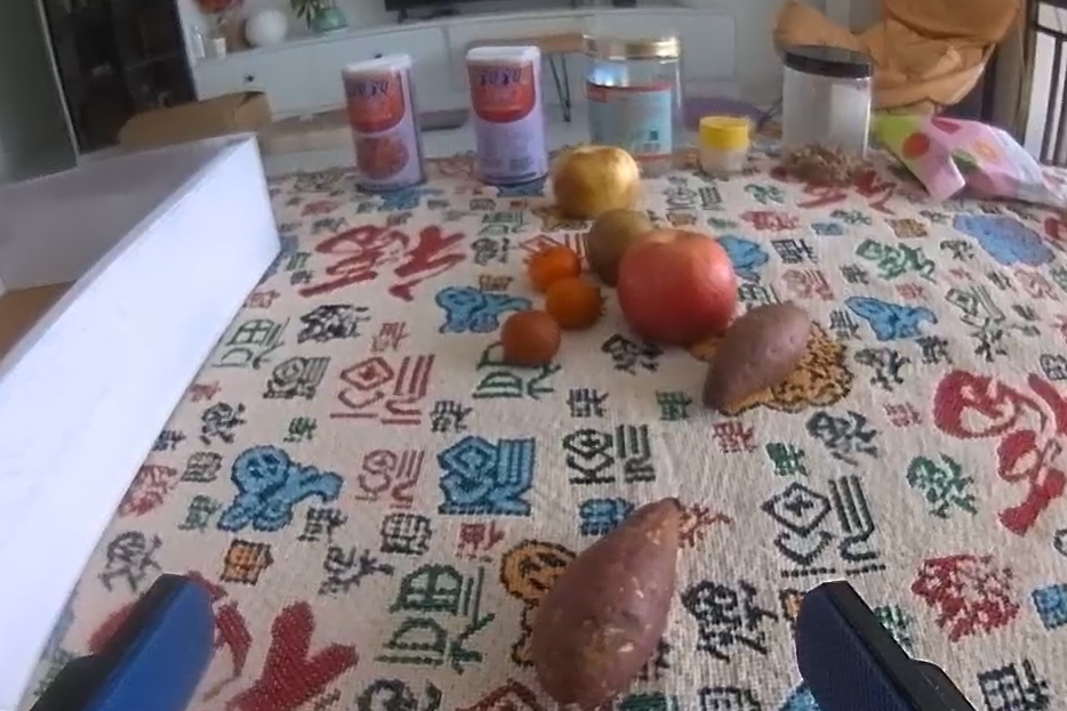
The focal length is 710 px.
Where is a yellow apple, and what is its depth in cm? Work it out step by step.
Location: (596, 182)
Edge pixels: (551, 186), (639, 178)
Apparent size = sqrt((639 - 551)^2 + (186 - 178)^2) = 88 px
Real size ≈ 6.8 cm
Depth = focal length * real size / apparent size = 710 * 6.8 / 88 = 54.9 cm
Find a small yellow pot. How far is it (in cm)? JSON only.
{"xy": [722, 142], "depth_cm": 57.6}
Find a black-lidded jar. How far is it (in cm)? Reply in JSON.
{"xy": [827, 99], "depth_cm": 53.4}
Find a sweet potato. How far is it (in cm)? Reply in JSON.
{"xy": [610, 617], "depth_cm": 20.5}
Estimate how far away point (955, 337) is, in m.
0.345
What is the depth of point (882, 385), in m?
0.336
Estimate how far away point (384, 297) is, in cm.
45.7
